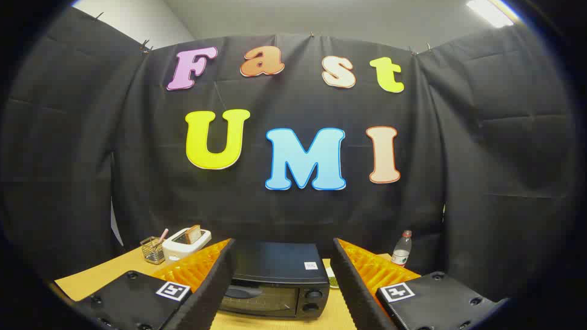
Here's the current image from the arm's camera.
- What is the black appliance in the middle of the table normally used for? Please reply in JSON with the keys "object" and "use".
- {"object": "toaster oven", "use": "toasting, baking or reheating food"}
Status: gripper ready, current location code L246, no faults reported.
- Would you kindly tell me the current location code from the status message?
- L246
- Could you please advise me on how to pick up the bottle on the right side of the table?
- Grip it gently around the middle of its body and keep it upright as you lift.
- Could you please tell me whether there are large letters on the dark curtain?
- Yes, there are.
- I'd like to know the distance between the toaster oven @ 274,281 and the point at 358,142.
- The toaster oven @ 274,281 and the point at 358,142 are 732 mm apart.
